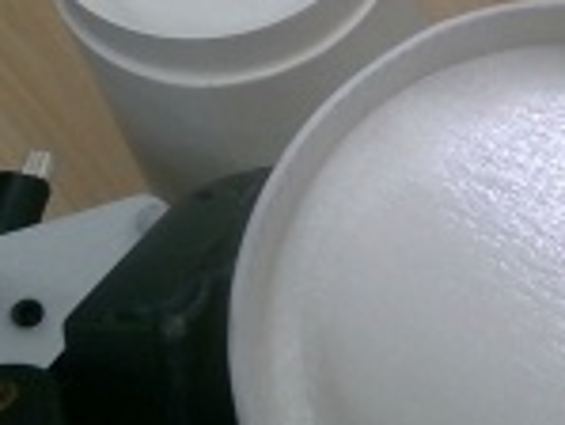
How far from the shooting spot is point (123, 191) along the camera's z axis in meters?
0.410

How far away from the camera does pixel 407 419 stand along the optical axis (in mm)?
73

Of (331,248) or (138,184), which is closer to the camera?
(331,248)

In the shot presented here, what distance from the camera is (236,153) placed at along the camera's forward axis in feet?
0.517

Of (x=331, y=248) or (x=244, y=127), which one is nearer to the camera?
(x=331, y=248)

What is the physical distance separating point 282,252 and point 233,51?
67 mm

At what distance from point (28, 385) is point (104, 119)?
36.3 cm

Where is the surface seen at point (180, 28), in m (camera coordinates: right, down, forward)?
(-0.016, -0.030, 0.139)

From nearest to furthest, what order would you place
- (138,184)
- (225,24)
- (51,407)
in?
1. (51,407)
2. (225,24)
3. (138,184)

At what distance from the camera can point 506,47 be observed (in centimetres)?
8.1

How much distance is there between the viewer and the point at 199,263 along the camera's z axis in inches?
3.12

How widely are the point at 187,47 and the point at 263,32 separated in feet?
0.041

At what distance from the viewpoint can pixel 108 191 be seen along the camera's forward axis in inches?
16.19

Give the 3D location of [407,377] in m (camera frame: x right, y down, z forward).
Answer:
(0.011, 0.015, 0.074)

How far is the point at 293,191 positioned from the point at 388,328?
0.052ft

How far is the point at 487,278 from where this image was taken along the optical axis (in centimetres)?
7.5

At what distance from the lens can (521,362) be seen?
0.236ft

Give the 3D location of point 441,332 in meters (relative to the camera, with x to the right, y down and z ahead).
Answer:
(0.014, 0.011, 0.074)

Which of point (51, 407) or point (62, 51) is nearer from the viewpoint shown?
point (51, 407)

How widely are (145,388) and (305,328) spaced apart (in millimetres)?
14

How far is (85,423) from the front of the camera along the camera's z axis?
0.248ft

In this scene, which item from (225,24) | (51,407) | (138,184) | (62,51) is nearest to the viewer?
(51,407)
